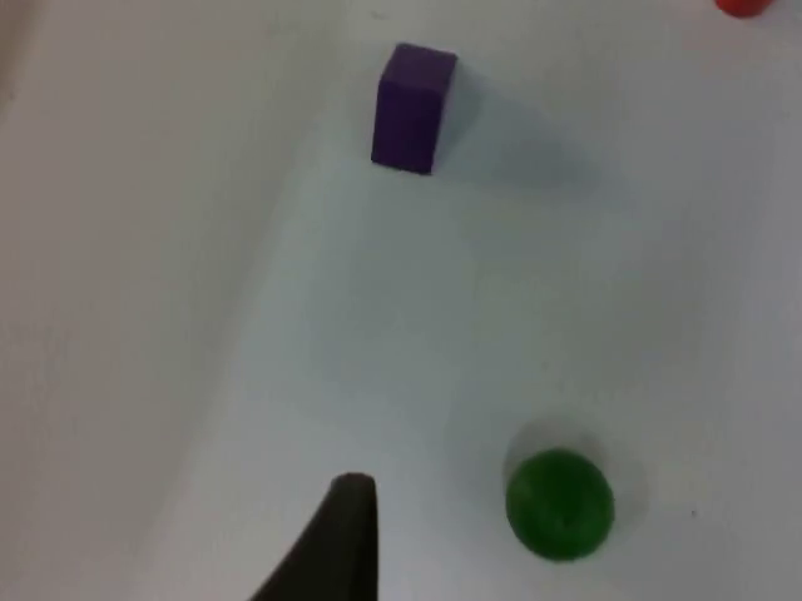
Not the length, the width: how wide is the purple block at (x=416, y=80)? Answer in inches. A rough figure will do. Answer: Close to 1 in.
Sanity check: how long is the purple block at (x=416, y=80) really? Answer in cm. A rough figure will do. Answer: Looks like 6 cm.
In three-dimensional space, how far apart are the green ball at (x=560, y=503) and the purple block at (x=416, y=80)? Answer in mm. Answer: 189 mm or so.
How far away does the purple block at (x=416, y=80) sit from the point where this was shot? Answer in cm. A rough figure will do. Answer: I'd estimate 33 cm.
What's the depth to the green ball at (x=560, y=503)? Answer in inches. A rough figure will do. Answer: 12 in from the camera.
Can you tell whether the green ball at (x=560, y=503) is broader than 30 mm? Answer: yes
